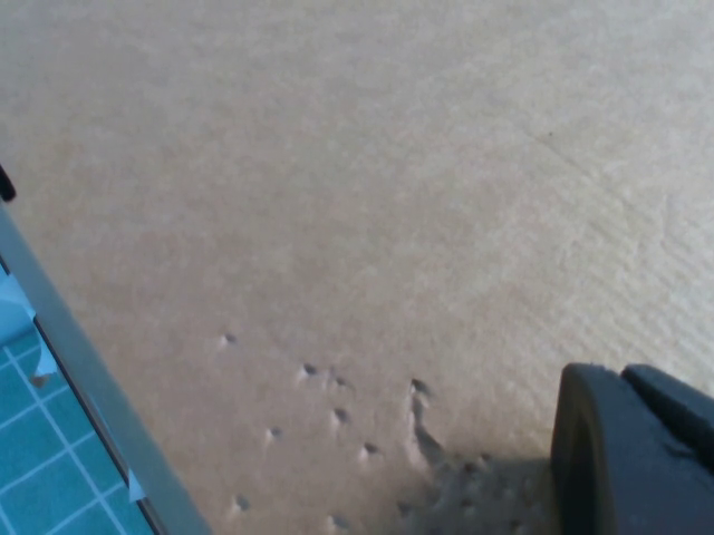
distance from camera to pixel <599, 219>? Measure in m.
approx. 0.157 m
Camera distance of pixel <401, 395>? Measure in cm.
approx. 13.0 cm
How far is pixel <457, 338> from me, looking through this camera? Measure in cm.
approx. 13.7 cm
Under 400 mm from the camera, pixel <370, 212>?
yes
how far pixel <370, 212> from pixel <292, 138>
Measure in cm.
approx. 3.0 cm
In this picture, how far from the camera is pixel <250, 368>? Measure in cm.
approx. 13.2 cm
